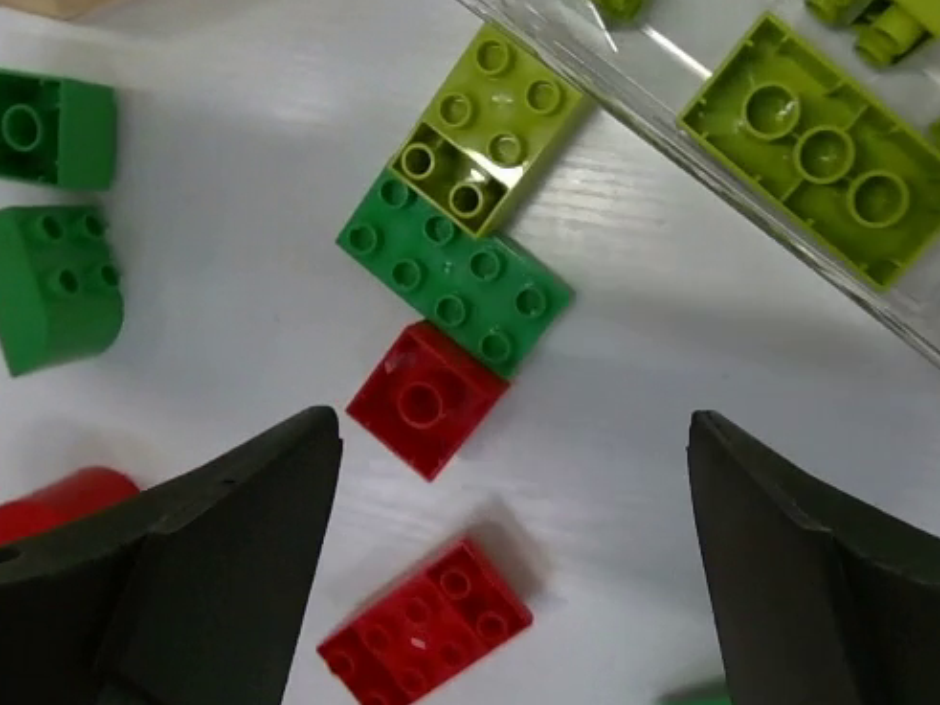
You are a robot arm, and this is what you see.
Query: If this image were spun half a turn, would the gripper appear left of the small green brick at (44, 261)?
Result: yes
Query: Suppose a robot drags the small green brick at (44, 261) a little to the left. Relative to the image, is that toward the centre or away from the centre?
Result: away from the centre
